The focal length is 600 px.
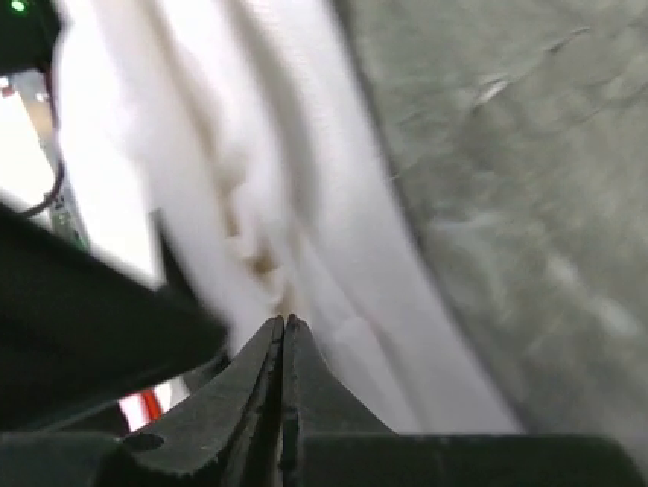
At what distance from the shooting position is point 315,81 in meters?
0.137

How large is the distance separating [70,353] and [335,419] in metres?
0.086

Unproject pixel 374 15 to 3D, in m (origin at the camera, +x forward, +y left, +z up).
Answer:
(0.118, -0.010, 0.045)

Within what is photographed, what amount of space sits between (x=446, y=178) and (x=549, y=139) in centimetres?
2.7

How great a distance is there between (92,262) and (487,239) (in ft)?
0.321

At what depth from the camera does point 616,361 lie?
96mm

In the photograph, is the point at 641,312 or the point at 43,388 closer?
the point at 641,312

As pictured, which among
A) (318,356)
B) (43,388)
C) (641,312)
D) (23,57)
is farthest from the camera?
(23,57)

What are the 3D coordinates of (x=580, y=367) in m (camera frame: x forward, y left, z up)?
(0.104, -0.044, -0.021)

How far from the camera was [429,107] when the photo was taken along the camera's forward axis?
0.114 meters

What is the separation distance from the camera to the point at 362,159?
13.5cm

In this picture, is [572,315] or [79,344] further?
[79,344]

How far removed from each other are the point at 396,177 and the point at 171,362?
0.077m

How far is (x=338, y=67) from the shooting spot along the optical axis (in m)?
0.130

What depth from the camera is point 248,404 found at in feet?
0.296

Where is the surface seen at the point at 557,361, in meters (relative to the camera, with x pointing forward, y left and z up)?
(0.108, -0.042, -0.021)

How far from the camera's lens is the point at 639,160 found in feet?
0.266

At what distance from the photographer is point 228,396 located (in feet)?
0.305

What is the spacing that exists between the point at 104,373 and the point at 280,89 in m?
0.083

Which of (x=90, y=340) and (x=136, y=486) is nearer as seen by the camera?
(x=136, y=486)

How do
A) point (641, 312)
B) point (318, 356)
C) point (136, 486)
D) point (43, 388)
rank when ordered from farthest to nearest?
point (43, 388), point (318, 356), point (641, 312), point (136, 486)

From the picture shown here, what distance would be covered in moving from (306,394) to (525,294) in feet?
0.147

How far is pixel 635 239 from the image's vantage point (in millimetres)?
86
